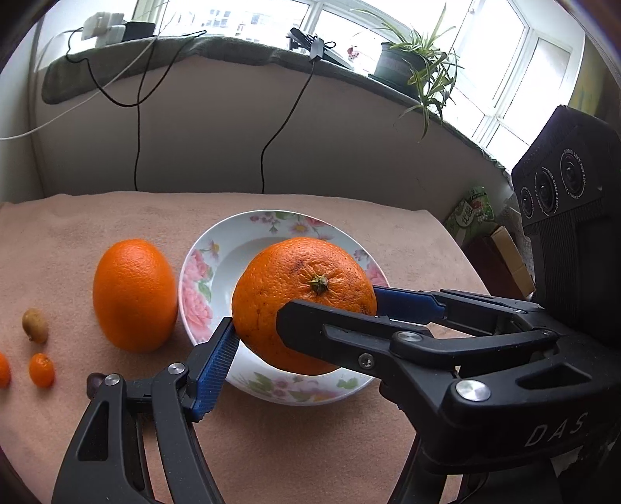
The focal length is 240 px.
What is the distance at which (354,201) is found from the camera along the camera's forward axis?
365mm

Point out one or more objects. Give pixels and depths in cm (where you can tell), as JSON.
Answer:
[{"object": "grey padded window sill", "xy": [233, 50]}, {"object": "peach terry-cloth tabletop", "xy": [311, 446], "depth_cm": 12.6}]

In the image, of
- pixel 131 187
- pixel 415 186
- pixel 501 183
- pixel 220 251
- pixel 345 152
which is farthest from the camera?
pixel 501 183

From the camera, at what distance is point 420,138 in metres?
0.467

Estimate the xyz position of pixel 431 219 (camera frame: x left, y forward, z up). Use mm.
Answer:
(-250, 427, 76)

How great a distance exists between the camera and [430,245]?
0.354 meters

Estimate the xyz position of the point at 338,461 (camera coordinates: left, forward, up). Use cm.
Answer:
(-2.3, 12.2, -14.4)

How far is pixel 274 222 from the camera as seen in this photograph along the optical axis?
233 millimetres

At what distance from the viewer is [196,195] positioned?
0.875 ft

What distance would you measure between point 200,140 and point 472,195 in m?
0.829

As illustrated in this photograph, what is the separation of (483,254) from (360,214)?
0.635 meters

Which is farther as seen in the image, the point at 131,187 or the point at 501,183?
the point at 501,183

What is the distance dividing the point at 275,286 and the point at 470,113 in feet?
6.783

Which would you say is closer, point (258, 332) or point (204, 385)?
point (204, 385)

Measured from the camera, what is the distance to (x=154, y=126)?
28.3 centimetres

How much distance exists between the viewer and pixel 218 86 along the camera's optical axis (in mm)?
278

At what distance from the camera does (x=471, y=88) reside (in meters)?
1.050

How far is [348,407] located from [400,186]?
559 millimetres
